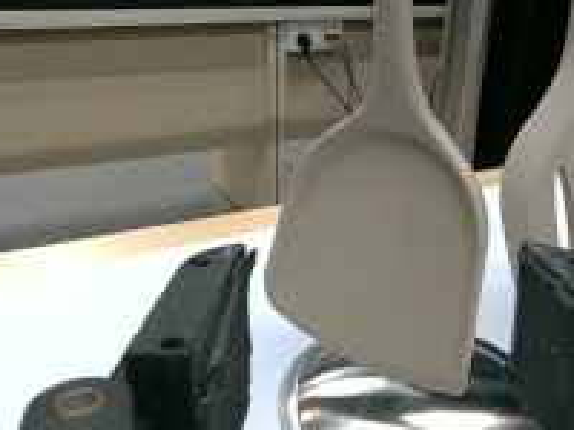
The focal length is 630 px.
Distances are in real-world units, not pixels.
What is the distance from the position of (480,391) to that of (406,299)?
0.154 m

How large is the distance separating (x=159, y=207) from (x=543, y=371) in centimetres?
238.5

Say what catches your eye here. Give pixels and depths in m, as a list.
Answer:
- spatula (380, 247): 0.224 m

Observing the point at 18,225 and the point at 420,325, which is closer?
the point at 420,325

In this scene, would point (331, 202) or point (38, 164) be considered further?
point (38, 164)

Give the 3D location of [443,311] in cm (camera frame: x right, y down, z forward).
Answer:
(5.6, 3.4, 21.8)

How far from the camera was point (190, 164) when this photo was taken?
112.33 inches

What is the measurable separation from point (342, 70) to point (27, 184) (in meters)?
1.430

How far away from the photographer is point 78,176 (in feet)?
8.881

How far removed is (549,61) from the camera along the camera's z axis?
1.465m

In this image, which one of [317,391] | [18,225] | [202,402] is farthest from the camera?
[18,225]

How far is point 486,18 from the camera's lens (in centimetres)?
24.5

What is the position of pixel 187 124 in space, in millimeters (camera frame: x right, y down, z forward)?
(-283, -260, 1851)

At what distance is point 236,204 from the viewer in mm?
2374

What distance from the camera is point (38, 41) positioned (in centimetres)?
162.5

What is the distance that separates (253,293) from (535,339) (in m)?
0.362

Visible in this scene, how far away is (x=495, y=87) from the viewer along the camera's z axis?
5.021ft

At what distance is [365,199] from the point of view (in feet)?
0.737
